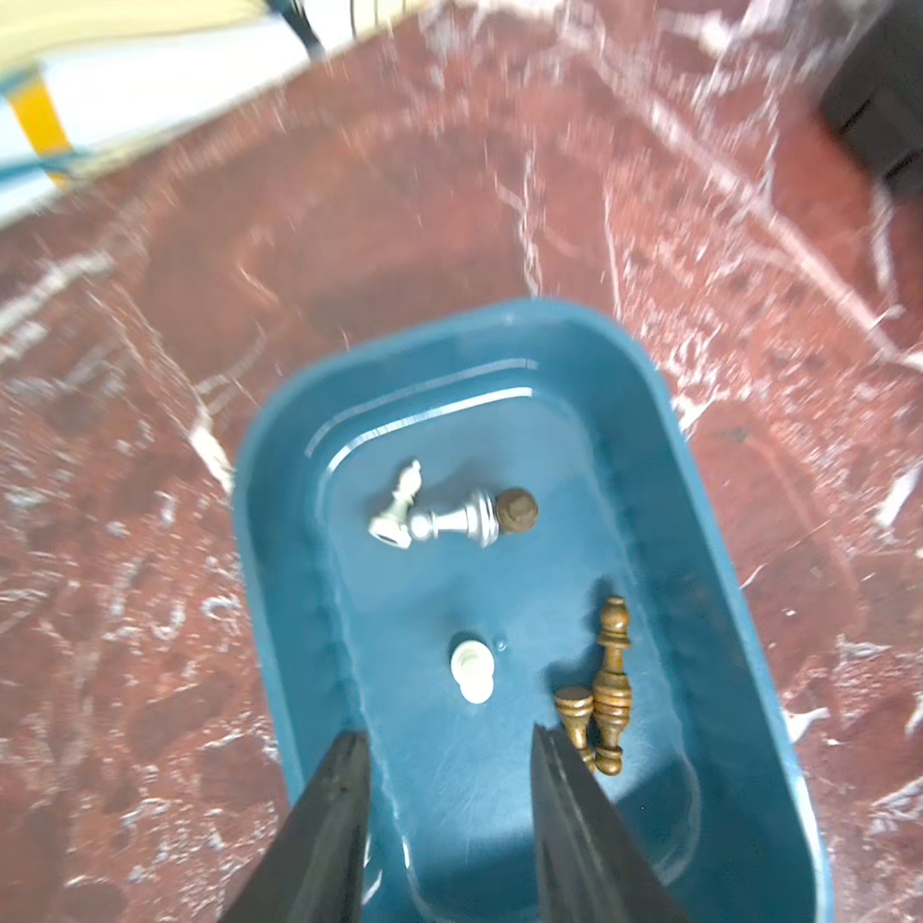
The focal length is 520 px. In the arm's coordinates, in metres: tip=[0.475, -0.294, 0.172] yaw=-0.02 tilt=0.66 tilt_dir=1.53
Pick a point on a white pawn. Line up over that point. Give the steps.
White pawn: at (470, 667)
Spot straight below the gripper: (444, 638)
Gap right in the image ≈ 0.011 m
Gap up in the image ≈ -0.011 m
Image right, in the arm's axes = (cos(yaw), sin(yaw)) = (cos(-0.02), sin(-0.02)) = (1.000, -0.020)
Image up, in the arm's axes = (-sin(yaw), cos(yaw)) = (0.020, 1.000)
Move = gap right · image right + gap up · image up = 0.011 · (1.000, -0.020) + (-0.011) · (0.020, 1.000) = (0.011, -0.011) m
New position = tip + move = (0.475, -0.294) + (0.011, -0.011) = (0.486, -0.305) m
Distance to move = √(0.011² + (-0.011)²) = 0.016 m
Lined up already (within 0.02 m)? 0.016 < 0.02, so yes
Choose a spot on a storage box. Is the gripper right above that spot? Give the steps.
Storage box: at (287, 558)
Spot straight below the gripper: (444, 638)
Gap right in the image ≈ -0.064 m
Gap up in the image ≈ 0.034 m
Image right, in the arm's axes = (cos(yaw), sin(yaw)) = (cos(-0.02), sin(-0.02)) = (1.000, -0.020)
Image up, in the arm's axes = (-sin(yaw), cos(yaw)) = (0.020, 1.000)
Move = gap right · image right + gap up · image up = -0.064 · (1.000, -0.020) + 0.034 · (0.020, 1.000) = (-0.063, 0.035) m
New position = tip + move = (0.475, -0.294) + (-0.063, 0.035) = (0.412, -0.259) m
Distance to move = √((-0.063)² + 0.035²) = 0.072 m
Lined up (within 0.02 m)? 0.072 ≥ 0.02, so no
